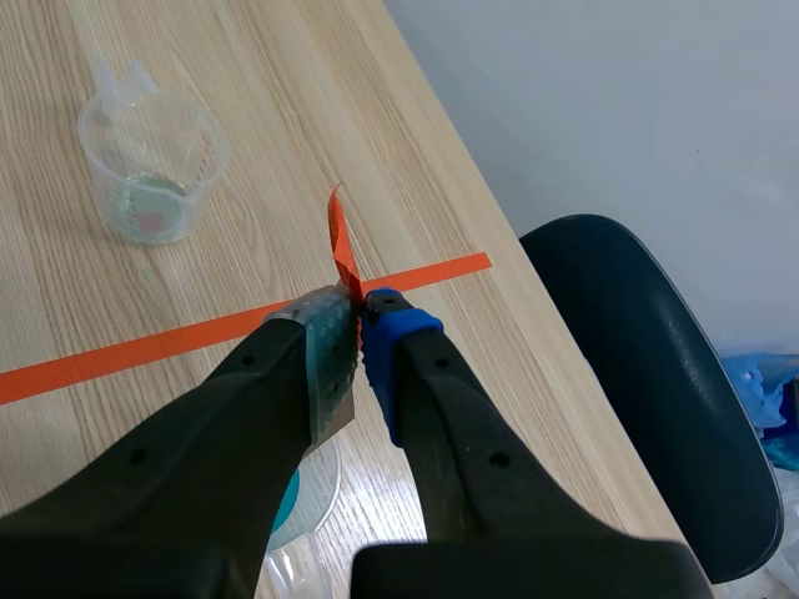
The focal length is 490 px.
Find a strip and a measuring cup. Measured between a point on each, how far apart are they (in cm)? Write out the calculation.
Strip: at (20, 383), depth: about 30.7 cm
Measuring cup: at (156, 150), depth: about 41.9 cm
Offset in the image plane: about 18.4 cm
Depth offset = 41.9 - 30.7 = 11.2 cm
Straight-line distance = sqrt(offset in the image plane^2 + depth offset^2) = sqrt(18.4^2 + 11.2^2) = 21.5 cm
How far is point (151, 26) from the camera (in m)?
0.475
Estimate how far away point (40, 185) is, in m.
0.365
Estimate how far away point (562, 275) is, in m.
0.597
